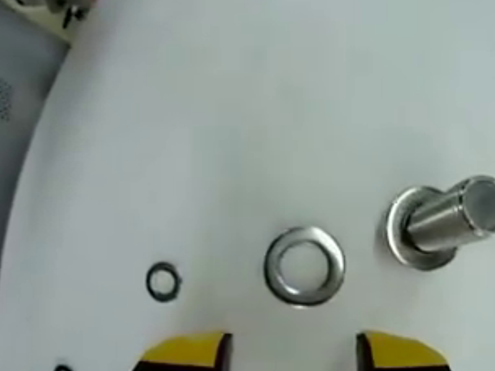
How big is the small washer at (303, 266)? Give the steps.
Real size ≈ 3.5 cm
Opposite edges: (264, 266), (344, 266)
Apparent size = 344 − 264 = 80 px
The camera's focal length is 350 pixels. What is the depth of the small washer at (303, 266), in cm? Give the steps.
Depth = focal length × real size / apparent size = 350 × 3.5 / 80 = 15.3 cm
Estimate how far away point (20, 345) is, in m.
0.144
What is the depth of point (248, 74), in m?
0.174
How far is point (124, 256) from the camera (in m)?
0.154
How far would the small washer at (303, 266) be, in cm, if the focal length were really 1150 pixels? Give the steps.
Depth = focal length × real size / apparent size = 1150 × 3.5 / 80 = 50.3 cm
